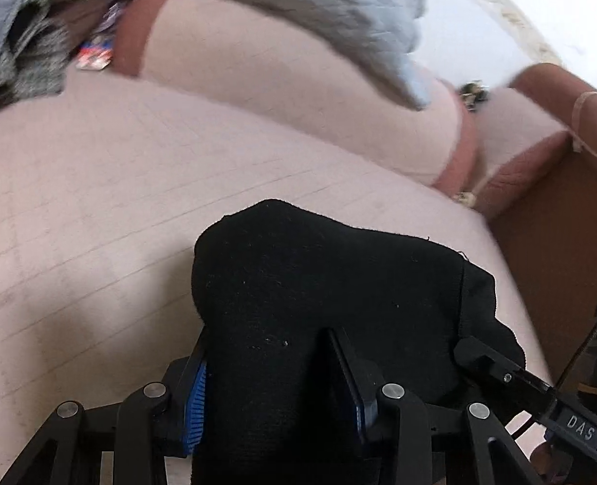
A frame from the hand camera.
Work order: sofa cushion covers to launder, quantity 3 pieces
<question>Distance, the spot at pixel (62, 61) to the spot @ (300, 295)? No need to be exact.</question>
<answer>about 52cm</answer>
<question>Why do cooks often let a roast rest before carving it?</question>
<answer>Resting helps the meat hold on to its juices when it is sliced.</answer>
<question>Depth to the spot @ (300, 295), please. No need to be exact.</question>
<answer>about 12cm</answer>
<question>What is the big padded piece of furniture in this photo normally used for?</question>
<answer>It is normally used for sitting or lounging on.</answer>
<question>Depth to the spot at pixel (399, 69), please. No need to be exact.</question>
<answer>about 43cm</answer>
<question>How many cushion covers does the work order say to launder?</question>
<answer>3 pieces</answer>
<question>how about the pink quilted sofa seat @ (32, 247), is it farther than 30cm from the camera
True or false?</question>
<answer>false</answer>
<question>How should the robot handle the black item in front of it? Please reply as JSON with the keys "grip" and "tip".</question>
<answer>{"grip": "gentle but secure", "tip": "Gather enough of the soft fabric between the fingers and lift slowly so it doesn't slip or snag."}</answer>
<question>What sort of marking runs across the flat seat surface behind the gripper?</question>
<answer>Thin stitched-looking lines run across it.</answer>
